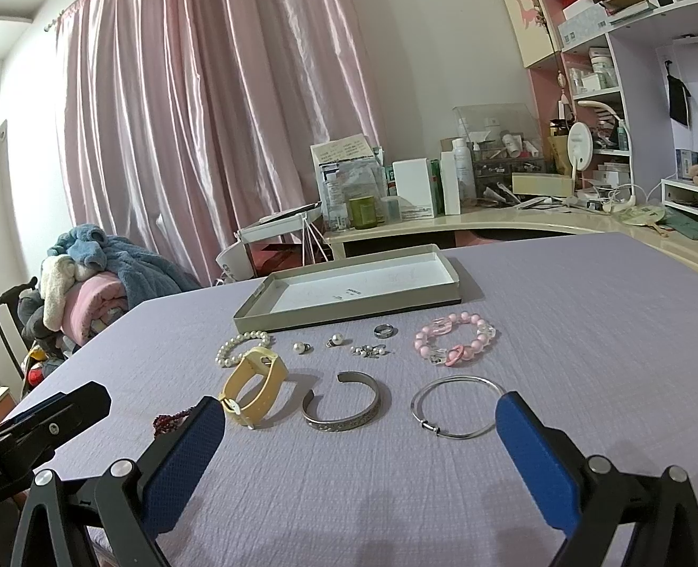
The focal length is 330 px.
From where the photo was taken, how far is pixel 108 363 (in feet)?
1.42

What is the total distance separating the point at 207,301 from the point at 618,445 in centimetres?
66.8

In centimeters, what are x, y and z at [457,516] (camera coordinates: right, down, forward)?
(6.0, 13.0, 14.2)

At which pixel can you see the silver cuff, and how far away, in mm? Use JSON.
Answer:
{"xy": [345, 410], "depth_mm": 253}

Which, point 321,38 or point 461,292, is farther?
point 321,38

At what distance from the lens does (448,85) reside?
1.11 metres

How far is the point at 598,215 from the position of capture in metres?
0.71

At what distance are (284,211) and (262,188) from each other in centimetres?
15.5

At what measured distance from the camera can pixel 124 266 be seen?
1.03m

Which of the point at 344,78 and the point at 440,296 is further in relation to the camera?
the point at 344,78

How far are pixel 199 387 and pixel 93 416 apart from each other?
0.745 feet

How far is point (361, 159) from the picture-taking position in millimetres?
1044

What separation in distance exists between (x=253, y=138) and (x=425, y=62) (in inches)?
30.48

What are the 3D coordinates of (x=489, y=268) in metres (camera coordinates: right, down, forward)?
(0.216, -0.025, 0.471)

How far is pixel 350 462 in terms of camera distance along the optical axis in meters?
0.20

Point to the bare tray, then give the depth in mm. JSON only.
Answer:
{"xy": [255, 320], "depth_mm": 414}

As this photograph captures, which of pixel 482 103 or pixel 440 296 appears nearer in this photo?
pixel 440 296

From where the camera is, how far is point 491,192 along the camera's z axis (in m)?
1.00

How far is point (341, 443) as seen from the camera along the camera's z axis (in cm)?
21.8
